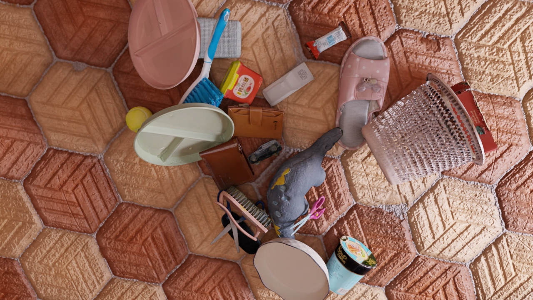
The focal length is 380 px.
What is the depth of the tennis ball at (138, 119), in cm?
92.9
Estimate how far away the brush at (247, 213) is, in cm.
94.7
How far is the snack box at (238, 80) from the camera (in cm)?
90.4
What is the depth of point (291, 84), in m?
0.912
